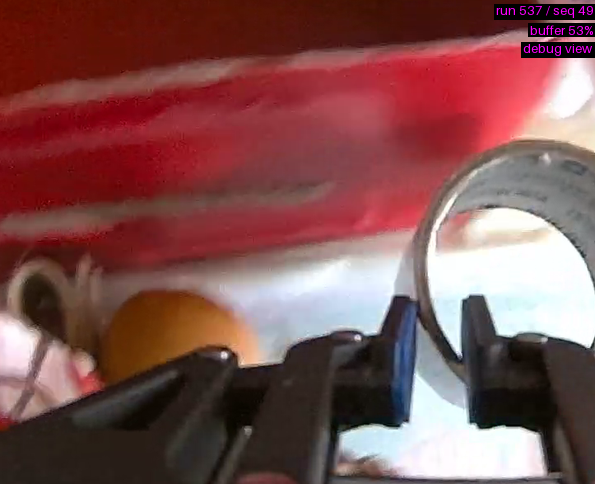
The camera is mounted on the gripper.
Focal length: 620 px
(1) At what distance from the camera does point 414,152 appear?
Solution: 19.8 cm
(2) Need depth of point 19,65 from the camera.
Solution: 28.6 cm
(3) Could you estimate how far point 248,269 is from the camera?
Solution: 25.6 cm
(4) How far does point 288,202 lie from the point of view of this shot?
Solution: 21.8 cm
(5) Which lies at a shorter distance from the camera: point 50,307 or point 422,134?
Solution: point 422,134
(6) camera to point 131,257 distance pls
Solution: 24.1 cm
